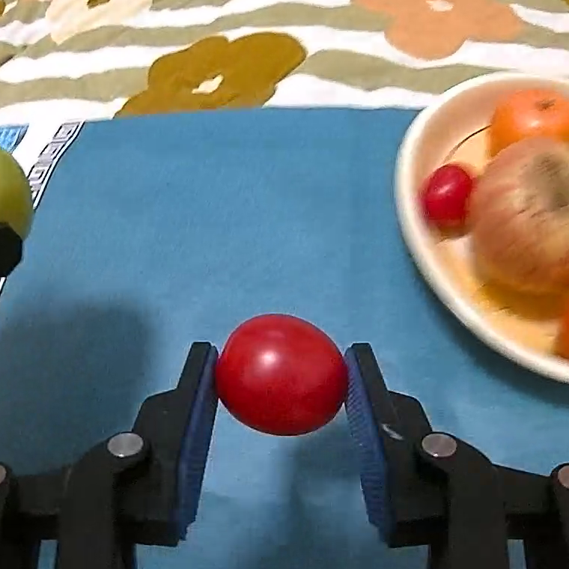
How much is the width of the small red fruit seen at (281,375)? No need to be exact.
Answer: Around 3 cm.
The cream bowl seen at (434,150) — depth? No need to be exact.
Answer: Around 24 cm.
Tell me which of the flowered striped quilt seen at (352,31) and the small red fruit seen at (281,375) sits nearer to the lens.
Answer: The small red fruit.
